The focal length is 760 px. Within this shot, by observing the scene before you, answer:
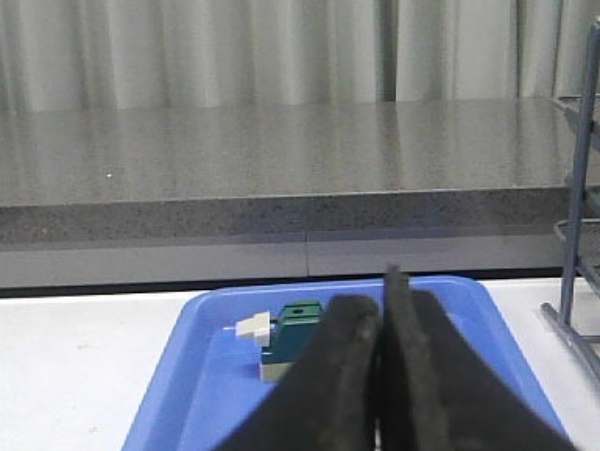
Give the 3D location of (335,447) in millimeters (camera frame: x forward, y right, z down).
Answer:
(75, 4, 21)

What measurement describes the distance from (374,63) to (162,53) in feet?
1.204

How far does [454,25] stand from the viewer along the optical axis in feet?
4.093

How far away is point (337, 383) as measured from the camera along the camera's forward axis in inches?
3.52

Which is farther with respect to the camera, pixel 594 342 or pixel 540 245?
pixel 540 245

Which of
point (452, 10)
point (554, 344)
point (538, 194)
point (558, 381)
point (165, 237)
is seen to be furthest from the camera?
point (452, 10)

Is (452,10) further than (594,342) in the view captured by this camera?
Yes

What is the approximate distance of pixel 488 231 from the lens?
2.439 feet

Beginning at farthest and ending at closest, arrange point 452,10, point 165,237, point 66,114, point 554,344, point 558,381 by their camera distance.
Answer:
point 66,114
point 452,10
point 165,237
point 554,344
point 558,381

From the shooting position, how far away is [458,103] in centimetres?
123.4

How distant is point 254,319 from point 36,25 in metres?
0.912

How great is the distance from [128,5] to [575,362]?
0.978 metres

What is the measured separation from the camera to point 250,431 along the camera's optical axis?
0.080 m

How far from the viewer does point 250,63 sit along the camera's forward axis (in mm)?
1318

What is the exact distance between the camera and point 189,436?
53.1cm

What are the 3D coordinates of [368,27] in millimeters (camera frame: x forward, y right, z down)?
(1241, 112, -327)

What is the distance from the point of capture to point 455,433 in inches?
2.93

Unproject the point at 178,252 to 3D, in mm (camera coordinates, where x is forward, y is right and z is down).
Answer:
(778, -119, 25)

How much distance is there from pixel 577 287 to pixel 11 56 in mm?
1072

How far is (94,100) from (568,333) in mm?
1018

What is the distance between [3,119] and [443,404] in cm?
133.3

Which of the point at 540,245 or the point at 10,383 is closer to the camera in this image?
the point at 10,383

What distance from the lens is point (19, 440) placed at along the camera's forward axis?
55.2cm
